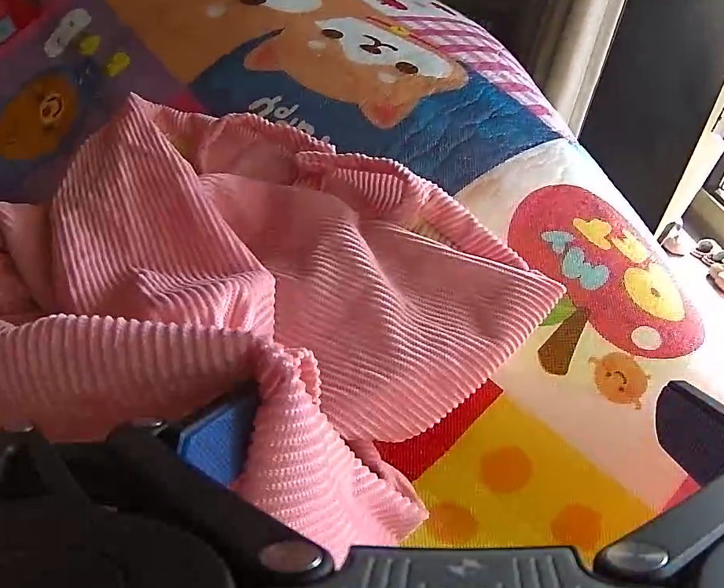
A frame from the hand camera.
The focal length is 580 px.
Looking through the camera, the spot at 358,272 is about 262 millimetres away.
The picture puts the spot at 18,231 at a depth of 263 millimetres.
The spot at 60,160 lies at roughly 377 millimetres from the camera.
